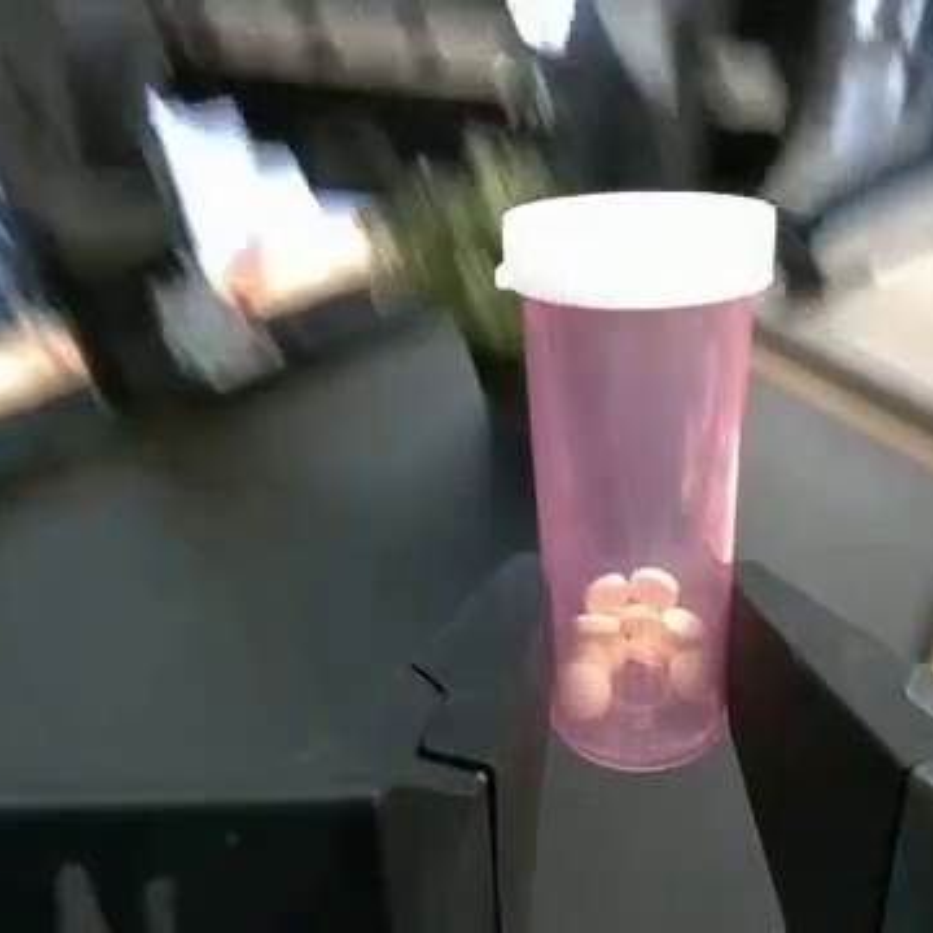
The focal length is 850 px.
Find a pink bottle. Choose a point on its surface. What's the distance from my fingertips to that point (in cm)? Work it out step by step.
Where the fingertips would meet: at (657, 610), depth ~ 10.9 cm
Pink bottle: at (638, 270), depth ~ 7.6 cm
Ahead = object depth - fingertip depth = 7.6 - 10.9 = -3.3 cm
Right of the fingertips ~ -0.5 cm
Down from the fingertips ~ -3.6 cm
Distance = sqrt(ahead**2 + right**2 + down**2) = sqrt((-3.3)**2 + (-0.5)**2 + (-3.6)**2) = 4.9 cm
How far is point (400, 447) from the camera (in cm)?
53.2
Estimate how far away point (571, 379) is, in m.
0.083
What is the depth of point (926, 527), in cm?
47.9
